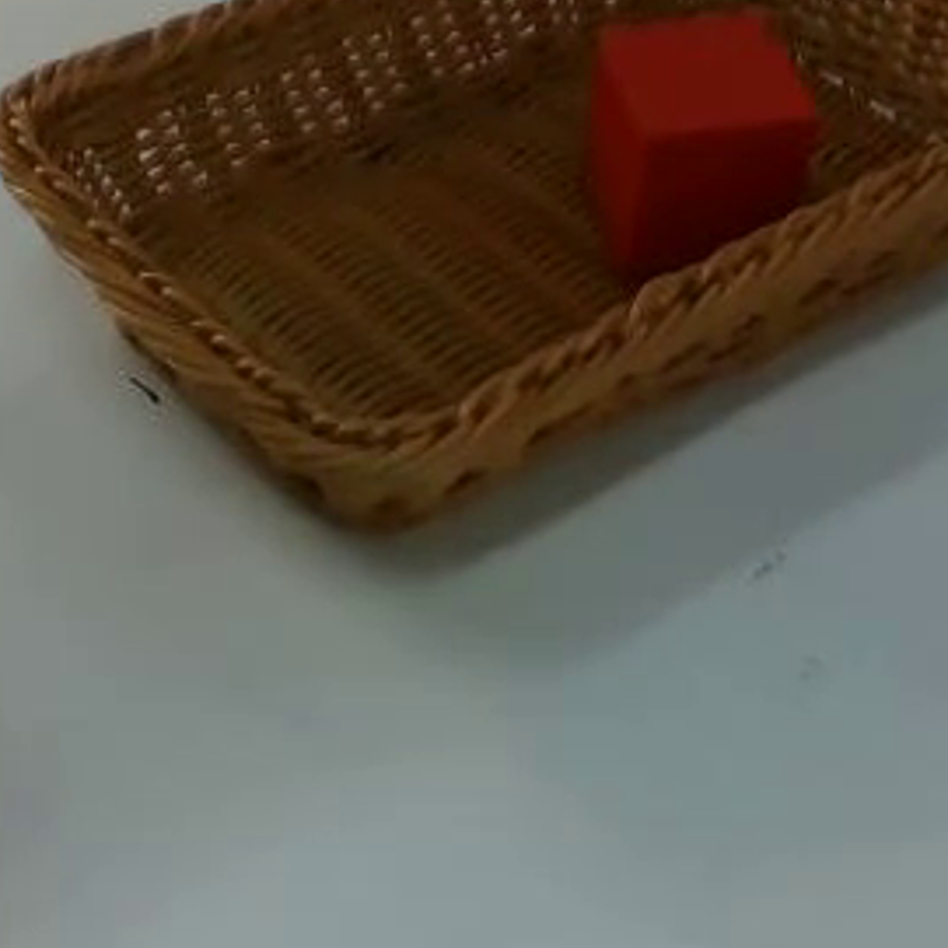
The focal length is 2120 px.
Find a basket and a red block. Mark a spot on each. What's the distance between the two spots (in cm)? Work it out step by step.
Basket: at (309, 183), depth ~ 65.4 cm
Red block: at (708, 124), depth ~ 57.5 cm
Difference across the image ~ 10.6 cm
Depth difference = 65.4 - 57.5 = 7.9 cm
Straight-line distance = sqrt(difference across the image**2 + depth difference**2) = sqrt(10.6**2 + 7.9**2) = 13.2 cm
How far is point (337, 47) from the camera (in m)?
0.644
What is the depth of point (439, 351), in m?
0.603
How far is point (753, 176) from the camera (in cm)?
59.0
